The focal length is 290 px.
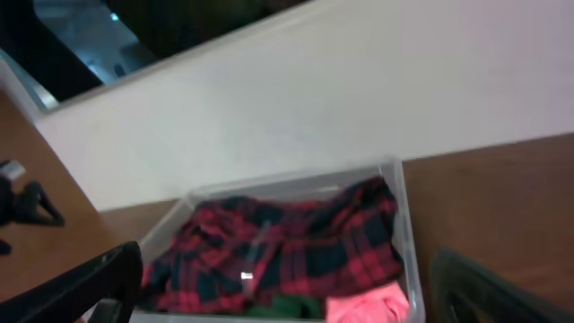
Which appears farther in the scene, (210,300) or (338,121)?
(338,121)

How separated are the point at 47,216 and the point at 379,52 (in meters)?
0.629

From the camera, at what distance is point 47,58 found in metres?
0.832

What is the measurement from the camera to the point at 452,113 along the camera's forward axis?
582 mm

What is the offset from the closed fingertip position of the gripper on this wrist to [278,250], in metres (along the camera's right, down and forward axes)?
(-0.007, 0.071, 0.244)

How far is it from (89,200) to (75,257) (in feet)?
1.003

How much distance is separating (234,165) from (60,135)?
59.1 centimetres

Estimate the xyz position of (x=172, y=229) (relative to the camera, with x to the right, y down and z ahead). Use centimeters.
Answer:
(-18.9, 11.6, 49.0)

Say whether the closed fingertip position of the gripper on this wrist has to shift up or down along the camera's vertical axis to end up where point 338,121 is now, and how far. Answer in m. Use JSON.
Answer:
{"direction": "up", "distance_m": 0.121}

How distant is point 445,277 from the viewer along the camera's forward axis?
0.085 metres

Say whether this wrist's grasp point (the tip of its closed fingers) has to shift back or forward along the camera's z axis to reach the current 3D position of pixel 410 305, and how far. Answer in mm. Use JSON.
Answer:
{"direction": "forward", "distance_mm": 128}

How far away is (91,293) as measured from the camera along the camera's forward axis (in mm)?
72

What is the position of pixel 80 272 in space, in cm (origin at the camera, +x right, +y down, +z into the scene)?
(-5.1, 2.8, 7.2)

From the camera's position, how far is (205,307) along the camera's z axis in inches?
12.65

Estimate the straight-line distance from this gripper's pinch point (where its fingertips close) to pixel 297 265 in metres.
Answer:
0.232

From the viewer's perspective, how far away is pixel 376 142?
25.65 inches

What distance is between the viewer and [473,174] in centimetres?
53.8

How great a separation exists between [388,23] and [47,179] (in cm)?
107.2

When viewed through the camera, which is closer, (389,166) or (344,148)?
(389,166)

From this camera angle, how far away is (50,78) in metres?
0.864

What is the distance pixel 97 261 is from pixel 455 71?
0.629 metres

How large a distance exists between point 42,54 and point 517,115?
1.199 m

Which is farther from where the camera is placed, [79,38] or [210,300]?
[79,38]

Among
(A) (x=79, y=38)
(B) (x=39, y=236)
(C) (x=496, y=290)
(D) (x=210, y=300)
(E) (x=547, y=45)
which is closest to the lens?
(C) (x=496, y=290)

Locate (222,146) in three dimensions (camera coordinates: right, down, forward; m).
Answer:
(-0.161, -0.035, 0.762)

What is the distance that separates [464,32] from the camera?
514 mm

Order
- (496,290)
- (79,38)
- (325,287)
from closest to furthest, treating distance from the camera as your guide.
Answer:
(496,290)
(325,287)
(79,38)
